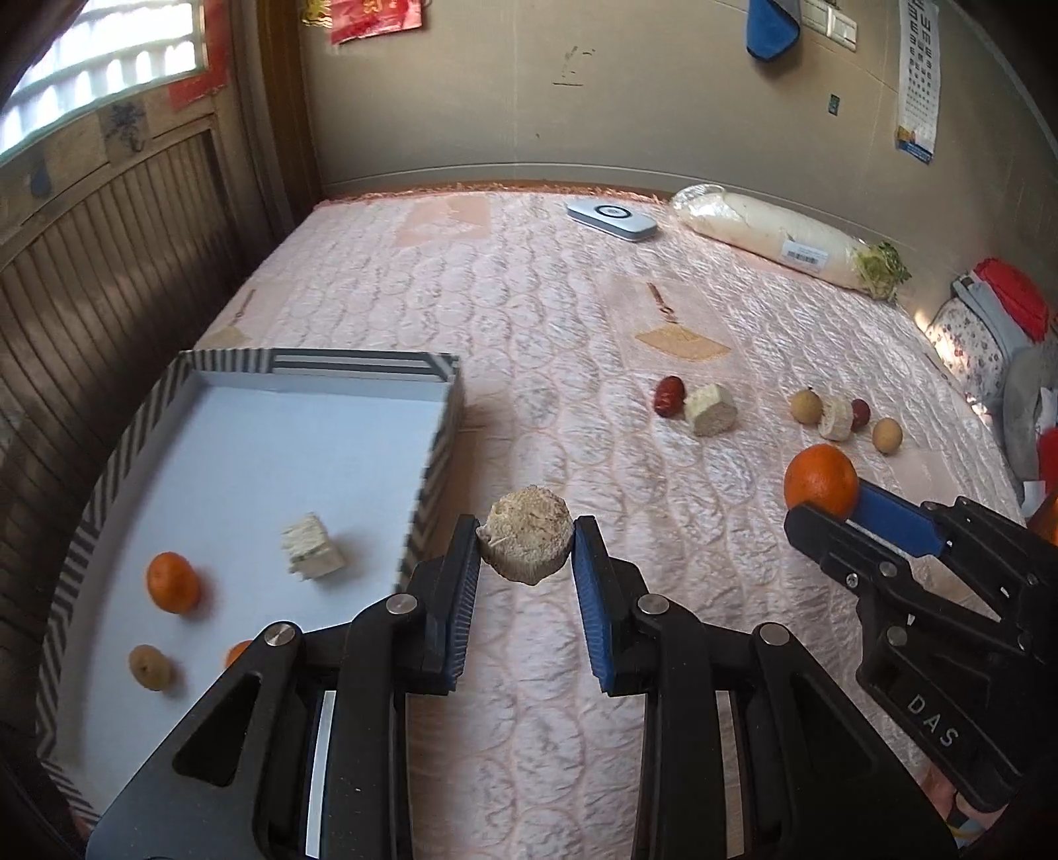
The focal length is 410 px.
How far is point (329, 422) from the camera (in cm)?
22.5
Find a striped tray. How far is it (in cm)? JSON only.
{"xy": [437, 437], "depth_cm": 17.8}
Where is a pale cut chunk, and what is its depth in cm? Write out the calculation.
Pixel: (526, 534)
Opposite edges: (503, 577), (553, 492)
Size in the image = sqrt((553 - 503)^2 + (577 - 492)^2) = 99 px
True size: about 2.9 cm
Distance = focal length * true size / size in the image = 410 * 2.9 / 99 = 12.0 cm
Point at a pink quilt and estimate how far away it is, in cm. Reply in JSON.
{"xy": [596, 318], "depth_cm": 29.7}
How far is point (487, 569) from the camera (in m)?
0.176
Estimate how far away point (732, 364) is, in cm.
27.1
